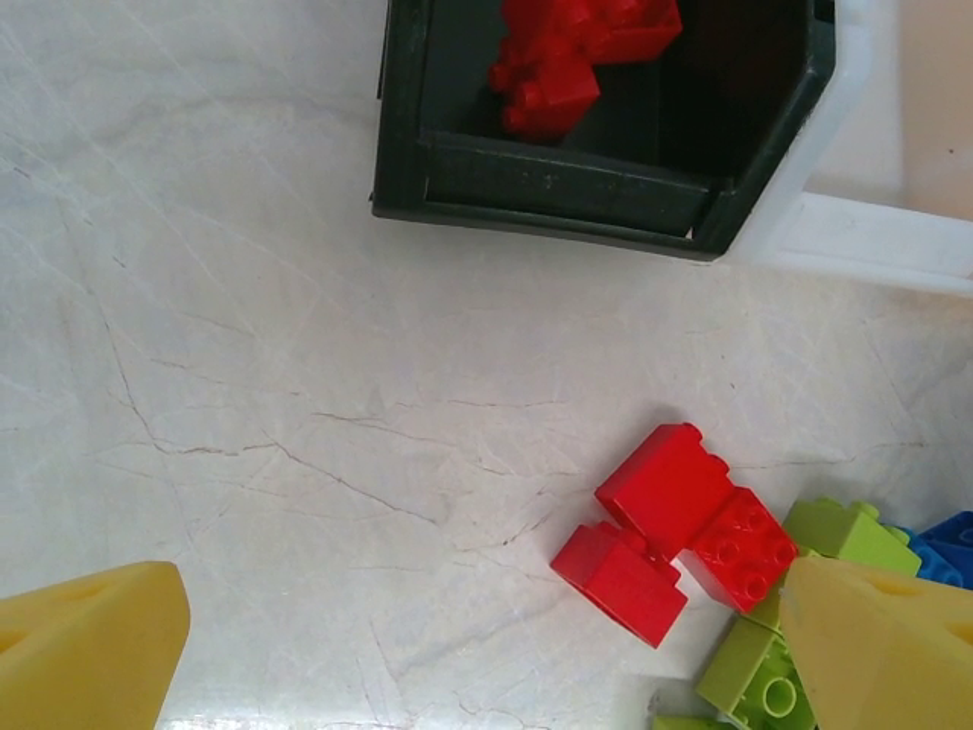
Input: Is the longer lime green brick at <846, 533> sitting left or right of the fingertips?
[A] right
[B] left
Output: A
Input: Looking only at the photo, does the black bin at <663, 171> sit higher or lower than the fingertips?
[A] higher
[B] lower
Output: A
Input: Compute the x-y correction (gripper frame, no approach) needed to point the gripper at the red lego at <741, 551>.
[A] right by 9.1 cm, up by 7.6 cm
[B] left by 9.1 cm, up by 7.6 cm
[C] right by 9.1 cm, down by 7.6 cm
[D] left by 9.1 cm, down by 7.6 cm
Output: C
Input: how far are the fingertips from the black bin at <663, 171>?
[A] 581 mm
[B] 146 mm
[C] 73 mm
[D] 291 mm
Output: B
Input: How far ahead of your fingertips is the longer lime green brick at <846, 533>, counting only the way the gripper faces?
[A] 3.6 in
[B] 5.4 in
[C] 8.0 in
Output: A
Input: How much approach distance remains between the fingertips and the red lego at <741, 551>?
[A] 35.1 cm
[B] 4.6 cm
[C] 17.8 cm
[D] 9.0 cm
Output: D
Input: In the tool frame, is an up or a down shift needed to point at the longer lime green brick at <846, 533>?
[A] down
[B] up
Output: A
